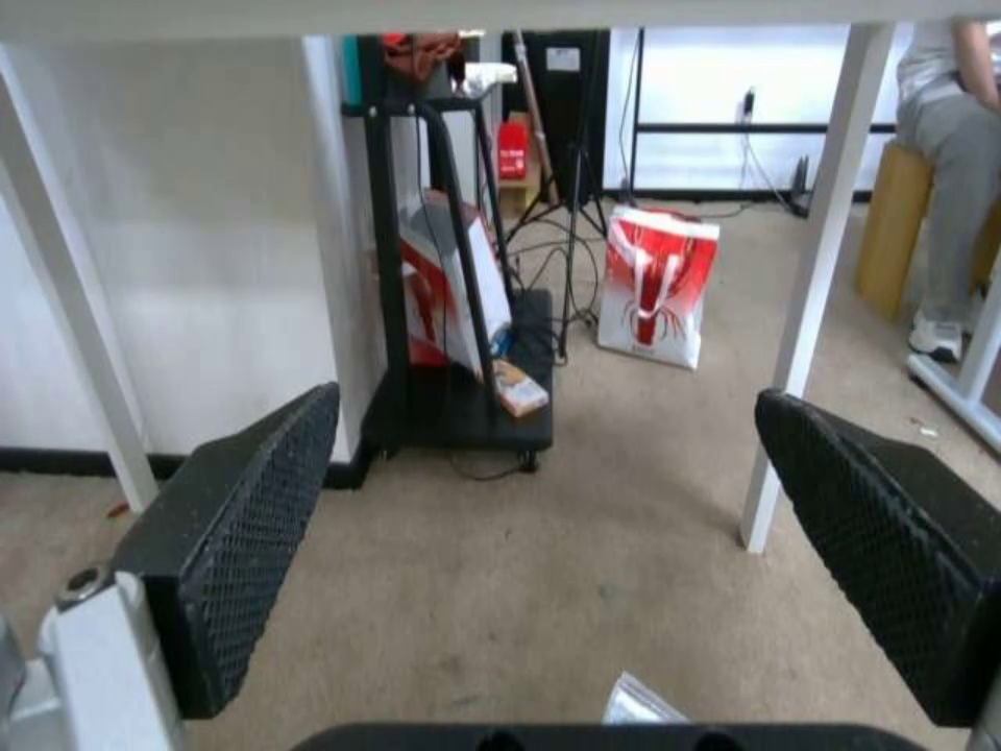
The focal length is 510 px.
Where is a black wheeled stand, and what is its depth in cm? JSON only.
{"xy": [433, 408], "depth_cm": 117.7}
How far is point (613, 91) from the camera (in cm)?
269.3
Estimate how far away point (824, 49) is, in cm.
258.7
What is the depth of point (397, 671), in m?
0.790
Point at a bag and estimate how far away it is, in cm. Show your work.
Location: (662, 251)
Edges: (604, 277), (703, 294)
Span in pixels = √((703 − 604)² + (294 − 277)²) = 100 px
Real span ≈ 27.2 cm
Depth = focal length × real span ÷ span in pixels = 510 × 27.2 ÷ 100 = 138.7 cm
